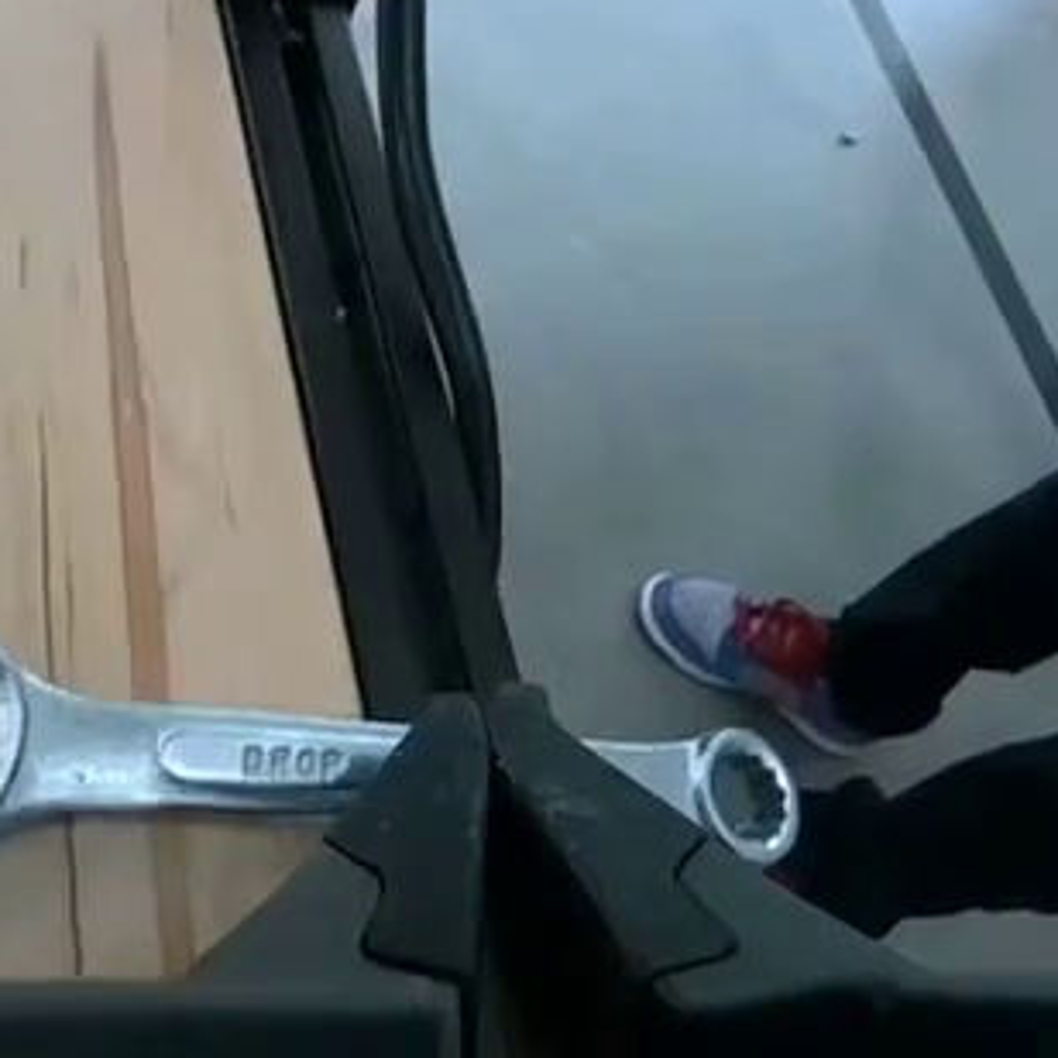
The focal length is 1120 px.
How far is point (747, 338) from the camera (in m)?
1.30
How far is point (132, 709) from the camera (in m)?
0.11
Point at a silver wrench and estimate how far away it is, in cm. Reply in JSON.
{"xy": [39, 753], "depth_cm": 10.7}
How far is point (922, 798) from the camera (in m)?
0.89
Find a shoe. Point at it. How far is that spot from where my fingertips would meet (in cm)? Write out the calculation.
Where the fingertips would meet: at (489, 753), depth ~ 11.0 cm
Shoe: at (747, 647), depth ~ 106.3 cm
Ahead = object depth - fingertip depth = 106.3 - 11.0 = 95.3 cm
Right of the fingertips ~ 33.5 cm
Down from the fingertips ~ 6.5 cm
Straight-line distance = sqrt(ahead**2 + right**2 + down**2) = sqrt(95.3**2 + 33.5**2 + 6.5**2) = 101.2 cm
